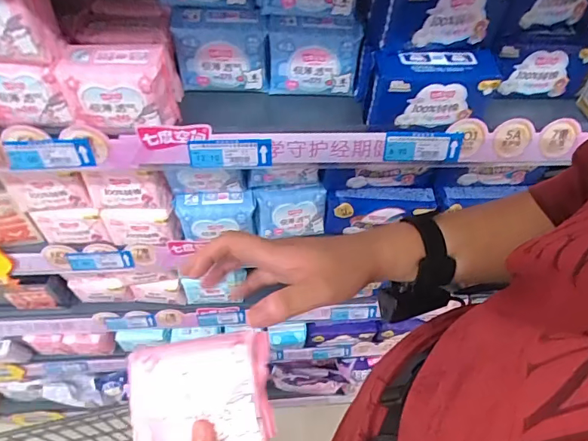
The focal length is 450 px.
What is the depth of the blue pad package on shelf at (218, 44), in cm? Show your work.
Edge pixels: (175, 48), (266, 48)
Real size ≈ 11.4 cm
Size in the image = 266 - 175 = 91 px
Distance from the camera = focal length · real size / size in the image = 450 · 11.4 / 91 = 56.4 cm
